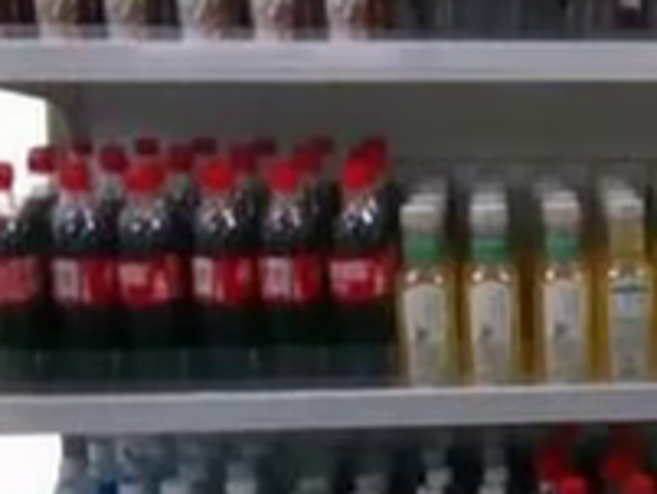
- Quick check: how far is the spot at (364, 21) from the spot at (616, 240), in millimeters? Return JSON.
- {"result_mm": 349}
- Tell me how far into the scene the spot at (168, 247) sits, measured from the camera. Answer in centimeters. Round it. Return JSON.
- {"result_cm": 119}
